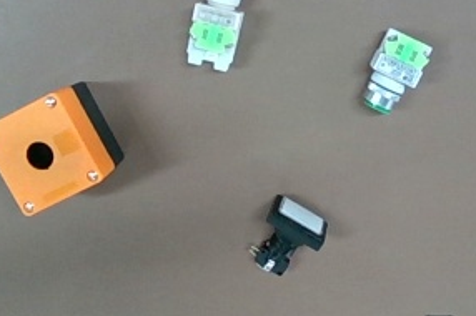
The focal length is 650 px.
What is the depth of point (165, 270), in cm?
57.0
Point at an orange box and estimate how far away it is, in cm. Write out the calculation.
Position in the image: (52, 148)
Endpoints: (2, 175), (106, 122)
Apparent size = sqrt((106 - 2)^2 + (175 - 122)^2) = 117 px
True size: about 9.0 cm
Depth = focal length * true size / apparent size = 650 * 9.0 / 117 = 50.0 cm
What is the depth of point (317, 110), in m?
0.541
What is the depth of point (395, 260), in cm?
56.0
